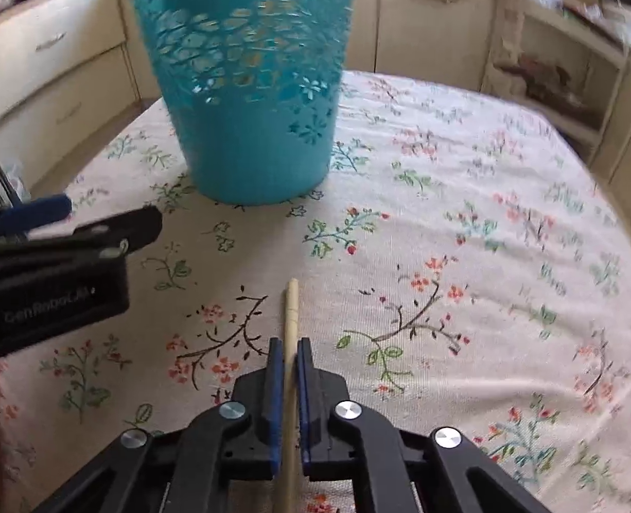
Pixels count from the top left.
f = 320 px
how far is it the point at 429,425 to the tablecloth seen at 496,261
(in centimetres) Roughly is fine.
About 10 cm
Seen from the camera, which is farther off, the pale wooden stick-like utensil handle seen at 291,318 or the tablecloth seen at 496,261?
The tablecloth
How far does the camera sit from the point at 483,156? (in centimetres) Roughly is fine.
About 23 cm
